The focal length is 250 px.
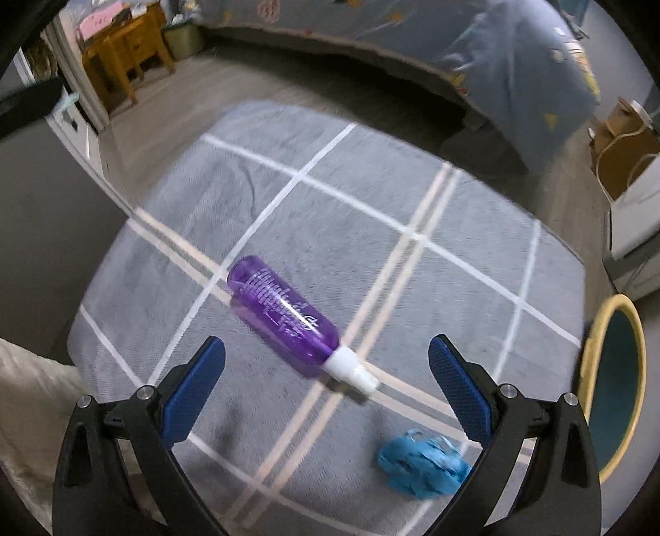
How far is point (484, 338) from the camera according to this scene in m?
0.177

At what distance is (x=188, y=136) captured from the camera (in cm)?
58.5

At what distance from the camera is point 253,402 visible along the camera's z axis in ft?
0.527

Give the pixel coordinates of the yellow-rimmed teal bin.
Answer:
(619, 388)

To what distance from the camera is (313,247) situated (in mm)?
206

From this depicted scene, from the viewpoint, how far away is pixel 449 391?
0.086 metres

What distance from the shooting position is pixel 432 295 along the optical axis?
192 millimetres

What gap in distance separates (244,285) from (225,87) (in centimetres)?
91.0

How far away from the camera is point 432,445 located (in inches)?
4.91

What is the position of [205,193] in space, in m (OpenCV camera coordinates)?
(-0.121, -0.076, 0.225)

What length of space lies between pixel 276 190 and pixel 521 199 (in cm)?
65.6

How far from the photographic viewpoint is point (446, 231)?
212mm

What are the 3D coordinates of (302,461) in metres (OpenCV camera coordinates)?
(-0.018, 0.138, 0.144)

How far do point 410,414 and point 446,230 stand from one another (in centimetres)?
16.0

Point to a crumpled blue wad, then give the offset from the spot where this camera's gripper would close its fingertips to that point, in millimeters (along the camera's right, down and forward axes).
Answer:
(423,460), offset (60, 84, -11)

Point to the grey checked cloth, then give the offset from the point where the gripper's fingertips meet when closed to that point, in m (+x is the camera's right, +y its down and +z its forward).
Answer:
[371, 198], offset (0.040, -0.102, 0.094)

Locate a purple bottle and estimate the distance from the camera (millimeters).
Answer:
(283, 316), 156 millimeters

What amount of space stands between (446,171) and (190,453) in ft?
1.173

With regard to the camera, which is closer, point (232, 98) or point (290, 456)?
point (290, 456)

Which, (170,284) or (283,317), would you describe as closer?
(283,317)

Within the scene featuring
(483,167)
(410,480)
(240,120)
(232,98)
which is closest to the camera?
(410,480)
